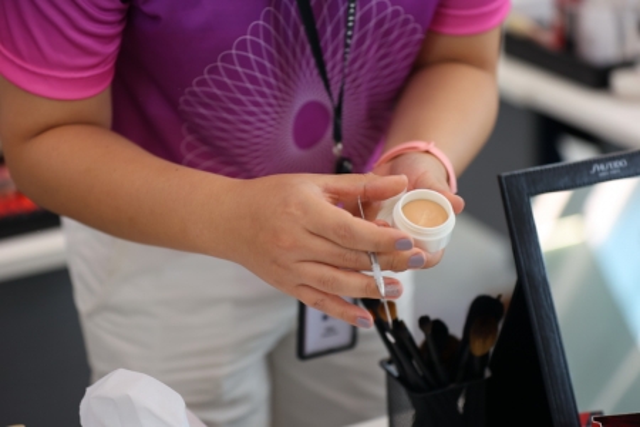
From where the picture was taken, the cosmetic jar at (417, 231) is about 40in away.
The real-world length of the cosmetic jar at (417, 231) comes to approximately 2in.
